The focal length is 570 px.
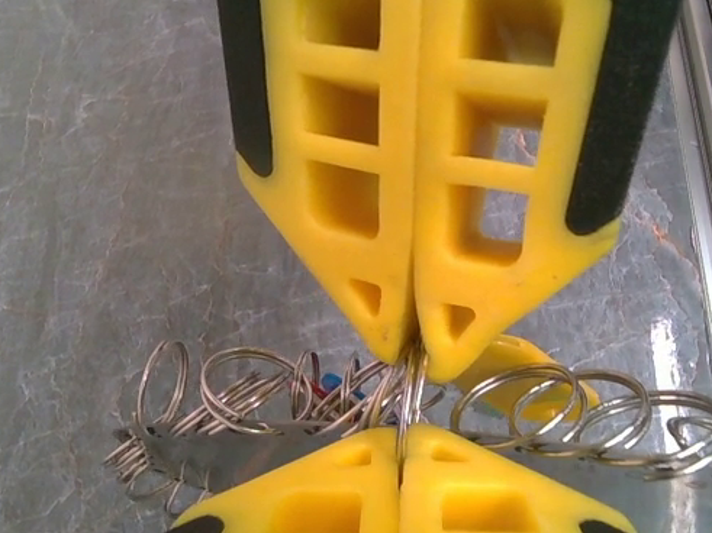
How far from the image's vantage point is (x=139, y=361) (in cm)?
25.4

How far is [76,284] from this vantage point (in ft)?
0.916

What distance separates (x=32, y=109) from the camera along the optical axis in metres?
0.346

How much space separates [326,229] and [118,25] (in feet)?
1.207

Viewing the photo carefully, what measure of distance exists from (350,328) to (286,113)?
180 millimetres

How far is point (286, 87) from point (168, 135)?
27.0 centimetres

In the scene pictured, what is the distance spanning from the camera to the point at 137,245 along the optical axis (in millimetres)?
286

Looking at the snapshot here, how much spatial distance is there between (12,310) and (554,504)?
27.9cm

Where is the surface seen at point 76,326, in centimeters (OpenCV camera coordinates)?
(-12.7, 2.7, 26.7)

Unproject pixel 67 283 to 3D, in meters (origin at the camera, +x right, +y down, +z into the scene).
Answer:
(-0.137, 0.008, 0.280)

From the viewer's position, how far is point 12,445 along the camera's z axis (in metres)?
0.243

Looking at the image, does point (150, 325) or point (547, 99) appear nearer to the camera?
point (547, 99)

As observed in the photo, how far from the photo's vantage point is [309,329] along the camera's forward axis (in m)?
0.252

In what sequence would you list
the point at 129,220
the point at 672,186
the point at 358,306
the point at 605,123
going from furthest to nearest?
1. the point at 129,220
2. the point at 672,186
3. the point at 358,306
4. the point at 605,123

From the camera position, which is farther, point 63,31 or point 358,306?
point 63,31

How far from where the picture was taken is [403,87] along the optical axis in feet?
0.220

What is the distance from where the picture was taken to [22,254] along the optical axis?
0.292m

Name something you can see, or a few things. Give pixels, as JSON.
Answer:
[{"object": "keyring", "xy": [560, 406]}, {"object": "yellow key", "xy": [522, 359]}]
